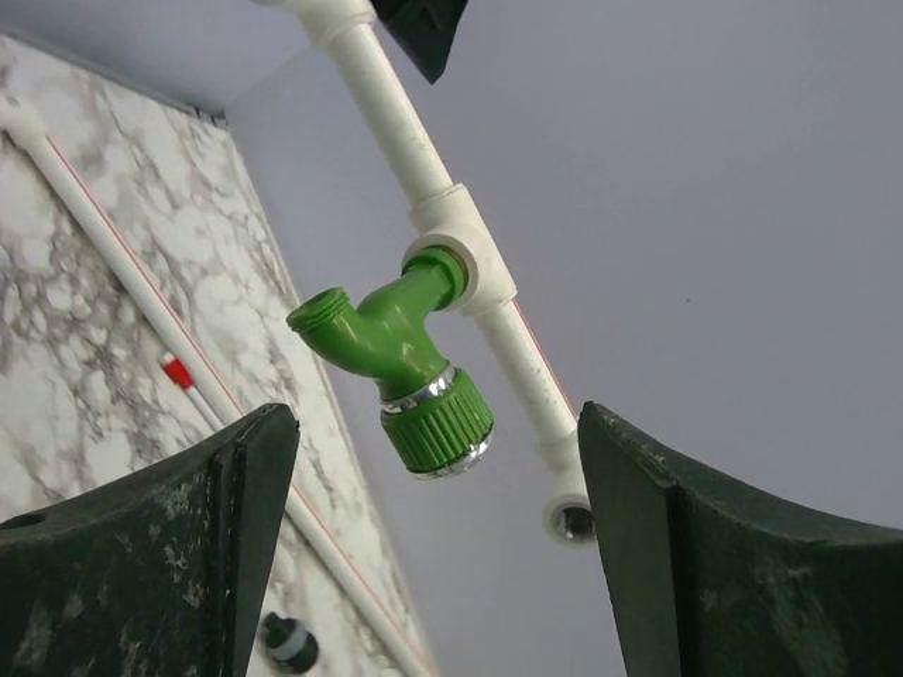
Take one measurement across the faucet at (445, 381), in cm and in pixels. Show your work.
True size ≈ 6.7 cm
Opposite edges: (373, 292), (490, 435)
Size in pixels = √((490 - 373)² + (435 - 292)²) = 185 px
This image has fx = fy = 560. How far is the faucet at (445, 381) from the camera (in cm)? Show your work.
Depth = focal length · true size / size in pixels = 560 · 6.7 / 185 = 20.3 cm
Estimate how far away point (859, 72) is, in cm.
56.3
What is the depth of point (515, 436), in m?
0.722
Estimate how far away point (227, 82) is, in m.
0.820
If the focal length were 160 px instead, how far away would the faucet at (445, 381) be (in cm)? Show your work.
Depth = focal length · true size / size in pixels = 160 · 6.7 / 185 = 5.8 cm
